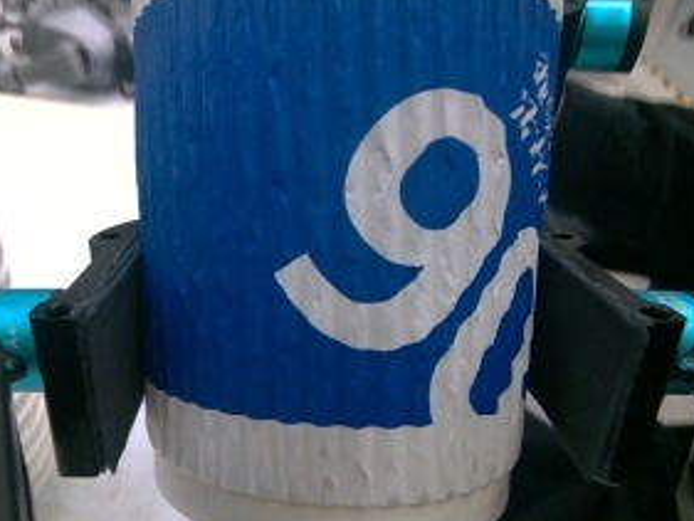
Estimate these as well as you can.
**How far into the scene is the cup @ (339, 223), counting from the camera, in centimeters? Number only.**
7.0

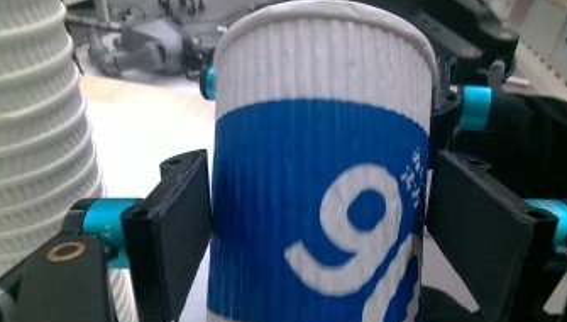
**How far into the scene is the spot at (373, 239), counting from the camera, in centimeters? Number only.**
7.6

